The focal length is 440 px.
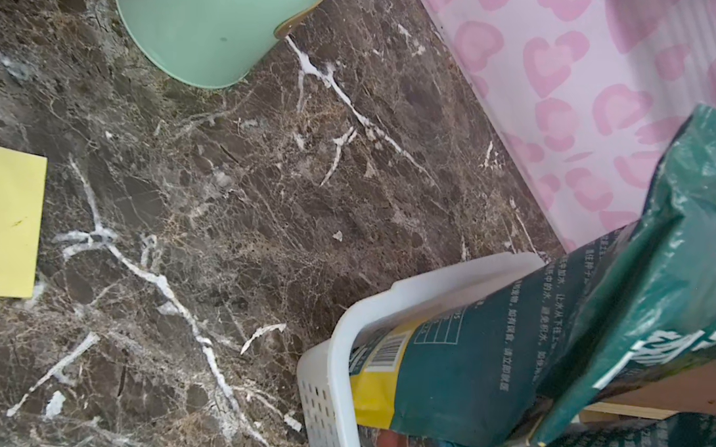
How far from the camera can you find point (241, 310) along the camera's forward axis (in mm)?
321

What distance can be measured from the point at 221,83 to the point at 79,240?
0.144m

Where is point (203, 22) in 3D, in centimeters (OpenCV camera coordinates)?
(-9.3, -11.1, 27.4)

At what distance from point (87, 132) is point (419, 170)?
12.17 inches

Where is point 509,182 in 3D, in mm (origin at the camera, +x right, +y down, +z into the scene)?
(200, -48, 596)

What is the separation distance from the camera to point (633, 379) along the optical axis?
0.180m

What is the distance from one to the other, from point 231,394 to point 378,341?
113 mm

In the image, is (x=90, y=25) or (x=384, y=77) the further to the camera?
(x=384, y=77)

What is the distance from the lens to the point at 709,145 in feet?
0.493

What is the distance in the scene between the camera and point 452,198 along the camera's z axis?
0.509 metres

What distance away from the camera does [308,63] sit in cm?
40.7

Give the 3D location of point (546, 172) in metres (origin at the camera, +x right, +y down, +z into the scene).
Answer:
(0.264, -0.064, 0.630)

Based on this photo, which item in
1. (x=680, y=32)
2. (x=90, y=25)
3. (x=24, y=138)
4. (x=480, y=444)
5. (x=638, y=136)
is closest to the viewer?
(x=480, y=444)

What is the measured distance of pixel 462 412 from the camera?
22.5 cm

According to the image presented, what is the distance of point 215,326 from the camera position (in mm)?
306

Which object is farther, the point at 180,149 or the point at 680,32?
the point at 680,32

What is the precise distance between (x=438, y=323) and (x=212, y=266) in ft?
0.536

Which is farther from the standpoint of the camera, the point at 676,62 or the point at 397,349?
the point at 676,62

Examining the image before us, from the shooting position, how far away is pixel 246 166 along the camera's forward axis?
34.7cm

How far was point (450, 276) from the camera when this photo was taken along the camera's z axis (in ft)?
1.030

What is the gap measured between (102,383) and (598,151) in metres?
0.589

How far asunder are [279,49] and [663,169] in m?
0.318

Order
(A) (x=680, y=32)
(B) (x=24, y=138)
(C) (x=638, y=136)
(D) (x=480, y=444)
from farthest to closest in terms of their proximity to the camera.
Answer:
1. (C) (x=638, y=136)
2. (A) (x=680, y=32)
3. (B) (x=24, y=138)
4. (D) (x=480, y=444)
